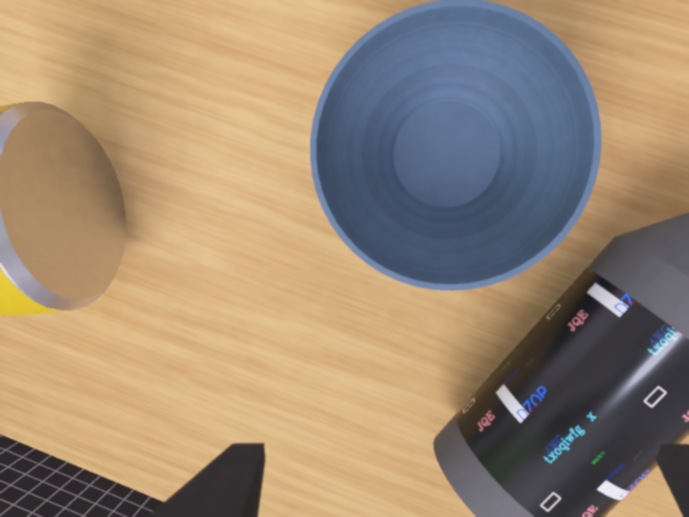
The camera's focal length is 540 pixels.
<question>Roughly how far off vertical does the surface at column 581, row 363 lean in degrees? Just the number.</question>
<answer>51</answer>
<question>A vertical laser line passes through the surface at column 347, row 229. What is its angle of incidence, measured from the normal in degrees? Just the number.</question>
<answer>70</answer>
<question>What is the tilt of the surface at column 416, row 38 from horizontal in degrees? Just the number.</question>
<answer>59</answer>
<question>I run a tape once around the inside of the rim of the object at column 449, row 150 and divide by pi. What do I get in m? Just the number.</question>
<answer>0.099</answer>
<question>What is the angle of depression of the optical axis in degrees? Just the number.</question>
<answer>78</answer>
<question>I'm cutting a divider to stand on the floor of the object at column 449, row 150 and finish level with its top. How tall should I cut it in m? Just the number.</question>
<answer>0.039</answer>
